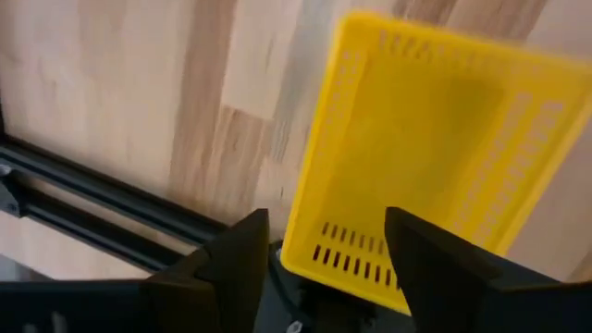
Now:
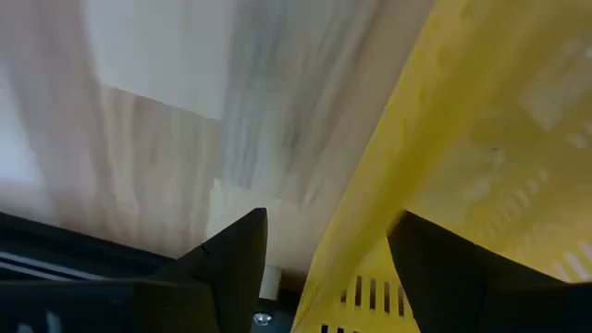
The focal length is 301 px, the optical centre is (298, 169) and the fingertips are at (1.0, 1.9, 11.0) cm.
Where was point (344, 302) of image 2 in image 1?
[324, 234]
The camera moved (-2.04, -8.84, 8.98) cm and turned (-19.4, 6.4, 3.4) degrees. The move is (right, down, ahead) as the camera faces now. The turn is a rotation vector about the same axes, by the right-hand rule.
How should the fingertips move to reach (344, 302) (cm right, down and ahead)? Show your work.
In image 1: (324, 234)
Lens distortion: small
With the camera's turn undone = (324, 234) rotated by (19.4, -6.4, -3.4) degrees = (291, 130)
Disparity in y = 130 - 302 = -172 px
Pixels from centre = 130 - 169 = -39 px
Depth = (focal length * move down - pixels from centre * move ahead) / disparity = (301 * (-8.84) - (-39) * 8.98) / (-172) = (-2660.84 - (-350.22)) / (-172) = -2310.62 / (-172) = 13.4 cm
Right of the camera = (x - centre x) * depth / focal length = (344 - 298) * 13.4 / 301 = 2.0 cm
Down from the camera = (y - centre y) * depth / focal length = (302 - 169) * 13.4 / 301 = 5.9 cm
From the fingertips = (right, down, depth) - fingertips = (2.0, 5.9, 13.4) - (1.0, 1.9, 11.0) = (1.0, 4.0, 2.4) cm
Between the fingers? no
